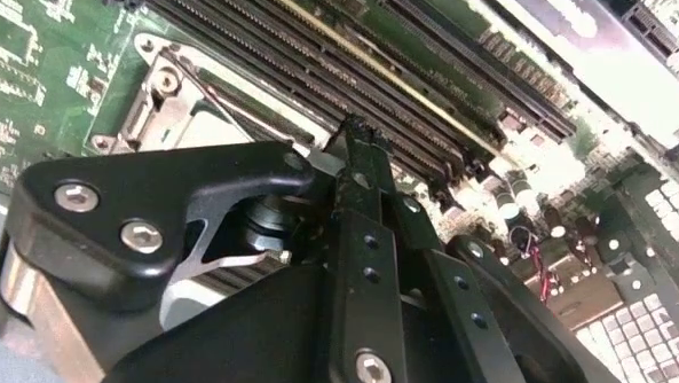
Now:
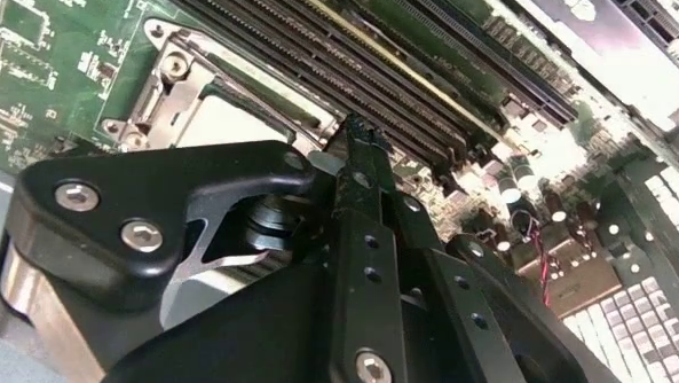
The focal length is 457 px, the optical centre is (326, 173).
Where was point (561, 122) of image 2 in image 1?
[559, 136]
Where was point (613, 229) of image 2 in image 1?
[613, 245]
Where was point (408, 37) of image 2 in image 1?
[403, 52]
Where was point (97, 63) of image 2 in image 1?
[87, 78]
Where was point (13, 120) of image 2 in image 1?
[0, 137]
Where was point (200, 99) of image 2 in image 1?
[192, 115]
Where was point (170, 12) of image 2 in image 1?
[160, 26]
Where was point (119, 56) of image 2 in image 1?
[109, 71]
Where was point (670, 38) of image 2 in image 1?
[668, 52]
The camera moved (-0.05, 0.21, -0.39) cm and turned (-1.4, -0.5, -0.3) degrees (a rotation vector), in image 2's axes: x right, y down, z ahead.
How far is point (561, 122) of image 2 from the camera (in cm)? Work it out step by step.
Match in image 1: (559, 136)
Lens distortion: small
Without the rotation = (559, 136) rotated by (1.4, 0.5, 0.3) degrees = (565, 126)
Parallax in x = 565 - 561 = 4 px, too small to triangulate
Depth ≈ 17.1 cm
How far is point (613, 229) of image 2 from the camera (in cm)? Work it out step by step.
Match in image 1: (613, 245)
Lens distortion: small
Without the rotation = (613, 245) rotated by (1.4, 0.5, 0.3) degrees = (617, 235)
Parallax in y = 235 - 229 = 6 px, too small to triangulate
Depth ≈ 20.4 cm
